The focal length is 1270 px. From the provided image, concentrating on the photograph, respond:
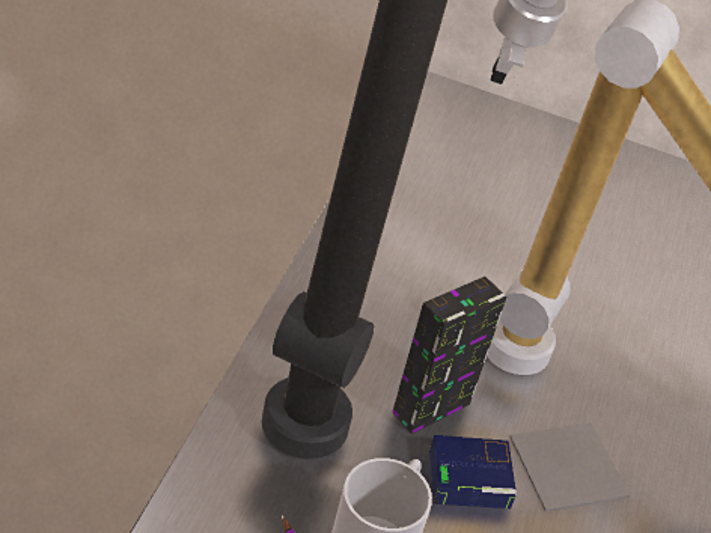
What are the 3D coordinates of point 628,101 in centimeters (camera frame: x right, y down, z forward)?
(27.9, -16.8, 127.7)

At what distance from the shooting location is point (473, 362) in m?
1.423

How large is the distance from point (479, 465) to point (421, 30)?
52.3 cm

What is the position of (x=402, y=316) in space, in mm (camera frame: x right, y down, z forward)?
(59, 63, 1581)

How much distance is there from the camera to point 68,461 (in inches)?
94.02

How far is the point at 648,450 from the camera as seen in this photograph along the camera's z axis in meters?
1.483

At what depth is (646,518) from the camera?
4.619 feet

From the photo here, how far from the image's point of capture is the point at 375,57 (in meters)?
1.115

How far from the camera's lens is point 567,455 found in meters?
1.452

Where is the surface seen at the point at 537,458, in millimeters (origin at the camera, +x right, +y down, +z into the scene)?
(208, 220, 1442)

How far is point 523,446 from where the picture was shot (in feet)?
4.763

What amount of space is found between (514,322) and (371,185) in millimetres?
384

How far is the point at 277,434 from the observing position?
1.379 metres

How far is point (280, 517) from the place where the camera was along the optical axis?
4.371 feet
